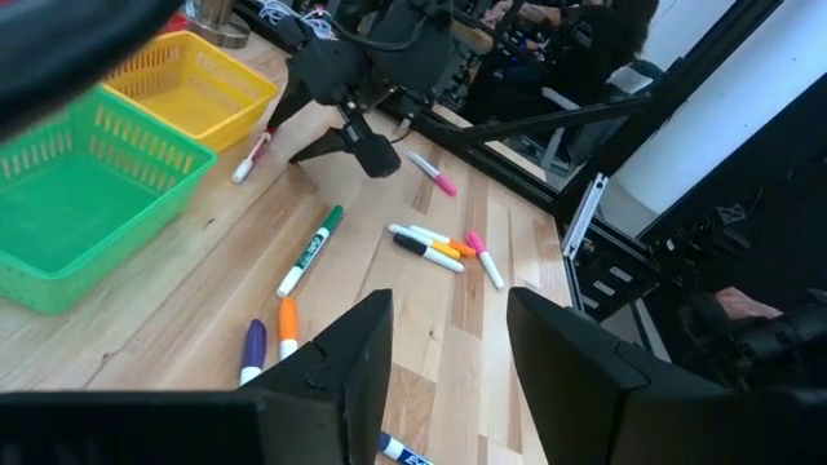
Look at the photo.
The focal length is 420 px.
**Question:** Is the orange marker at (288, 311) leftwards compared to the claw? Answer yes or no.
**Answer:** Yes

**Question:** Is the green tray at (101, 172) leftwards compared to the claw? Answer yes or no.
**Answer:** Yes

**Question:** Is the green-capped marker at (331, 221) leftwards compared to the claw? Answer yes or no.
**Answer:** Yes

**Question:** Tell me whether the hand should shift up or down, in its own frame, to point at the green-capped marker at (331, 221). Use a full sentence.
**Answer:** For pointing at the green-capped marker at (331, 221), the required vertical shift in the gripper frame is down.

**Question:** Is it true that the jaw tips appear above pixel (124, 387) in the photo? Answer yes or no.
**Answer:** Yes.

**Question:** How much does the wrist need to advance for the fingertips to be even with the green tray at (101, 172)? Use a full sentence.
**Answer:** The fingertips would draw even with the green tray at (101, 172) after a forward move of 0.223 metres.

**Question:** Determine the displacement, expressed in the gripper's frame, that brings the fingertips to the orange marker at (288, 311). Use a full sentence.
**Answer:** In the gripper's frame, the offset from the fingertips to the orange marker at (288, 311) is 0.106 metres to the left, 0.105 metres down and 0.179 metres forward.

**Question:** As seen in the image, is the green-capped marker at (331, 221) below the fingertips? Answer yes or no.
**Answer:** No.

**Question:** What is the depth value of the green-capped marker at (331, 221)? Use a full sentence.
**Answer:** From where the picture was taken, the green-capped marker at (331, 221) is about 0.410 metres away.

